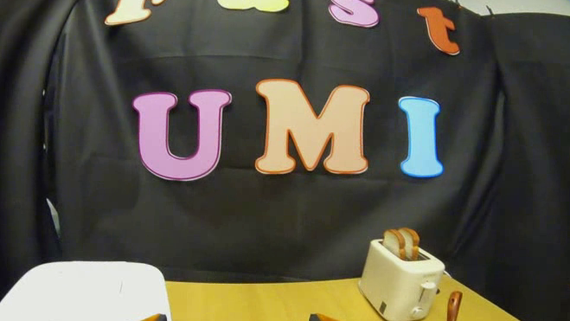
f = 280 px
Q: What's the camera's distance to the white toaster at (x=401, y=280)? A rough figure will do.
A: 474 millimetres
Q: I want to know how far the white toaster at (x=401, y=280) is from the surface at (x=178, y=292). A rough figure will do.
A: 515 millimetres
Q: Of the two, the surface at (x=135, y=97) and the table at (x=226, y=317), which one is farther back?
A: the surface at (x=135, y=97)
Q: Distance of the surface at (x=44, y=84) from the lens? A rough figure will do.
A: 564 millimetres
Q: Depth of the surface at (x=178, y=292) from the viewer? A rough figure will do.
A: 558 millimetres
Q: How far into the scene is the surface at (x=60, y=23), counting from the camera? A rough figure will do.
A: 570 millimetres
